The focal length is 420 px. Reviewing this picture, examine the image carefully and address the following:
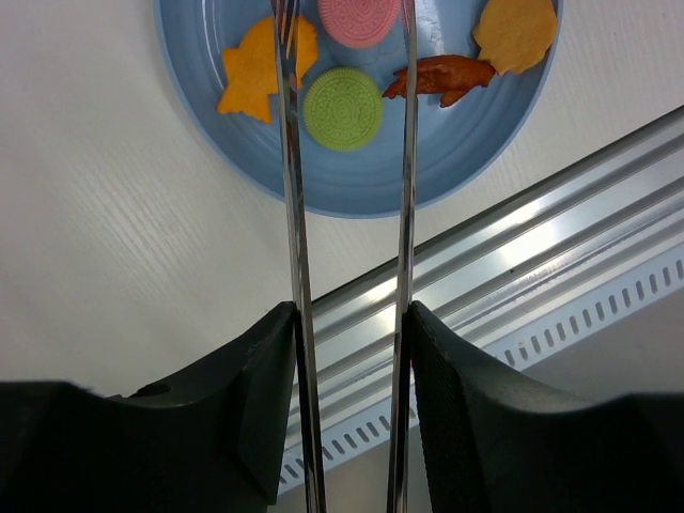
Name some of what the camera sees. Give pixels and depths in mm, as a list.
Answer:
- aluminium rail (556, 246): 294 mm
- orange fish (262, 75): 212 mm
- blue plate (428, 160): 250 mm

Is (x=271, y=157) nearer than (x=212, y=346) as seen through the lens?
Yes

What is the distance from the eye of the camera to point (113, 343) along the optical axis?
0.913 feet

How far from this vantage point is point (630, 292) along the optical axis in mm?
315

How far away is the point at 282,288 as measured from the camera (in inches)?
11.00

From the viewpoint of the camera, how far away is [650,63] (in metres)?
0.254

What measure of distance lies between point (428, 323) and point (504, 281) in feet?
0.652

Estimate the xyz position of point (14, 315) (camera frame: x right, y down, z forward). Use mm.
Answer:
(-212, 37, 262)

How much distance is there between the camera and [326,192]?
0.244 meters

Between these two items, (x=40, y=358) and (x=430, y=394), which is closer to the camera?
(x=430, y=394)

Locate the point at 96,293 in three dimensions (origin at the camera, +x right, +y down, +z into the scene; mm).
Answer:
(-160, 23, 264)

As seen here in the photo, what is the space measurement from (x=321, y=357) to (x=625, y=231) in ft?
0.776

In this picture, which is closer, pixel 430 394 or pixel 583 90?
pixel 430 394

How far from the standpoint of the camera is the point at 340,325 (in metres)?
0.295

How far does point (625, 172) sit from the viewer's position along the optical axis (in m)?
0.280

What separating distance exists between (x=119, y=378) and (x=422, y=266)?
8.87 inches

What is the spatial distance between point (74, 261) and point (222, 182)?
105mm

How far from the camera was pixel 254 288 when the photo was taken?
27.7 cm
